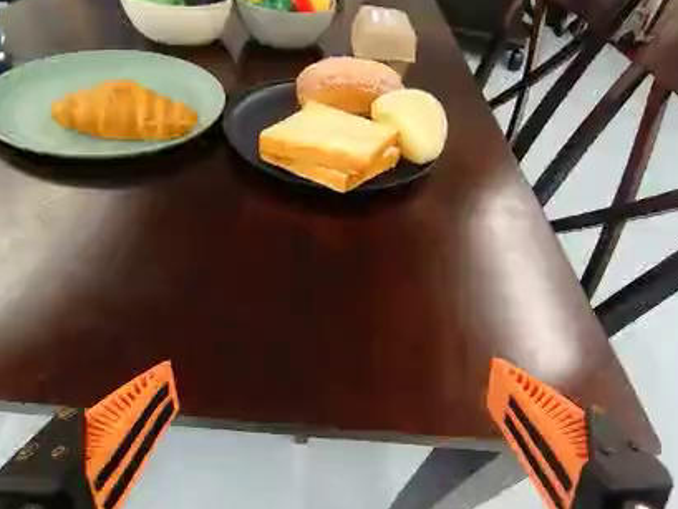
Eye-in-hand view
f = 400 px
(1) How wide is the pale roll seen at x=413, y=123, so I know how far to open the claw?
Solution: 6.4 cm.
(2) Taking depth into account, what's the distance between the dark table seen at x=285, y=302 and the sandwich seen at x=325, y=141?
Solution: 16.6 cm.
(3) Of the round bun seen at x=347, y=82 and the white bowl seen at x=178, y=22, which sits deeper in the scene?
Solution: The white bowl.
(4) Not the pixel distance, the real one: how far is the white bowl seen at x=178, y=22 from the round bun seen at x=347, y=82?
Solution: 28.4 cm.
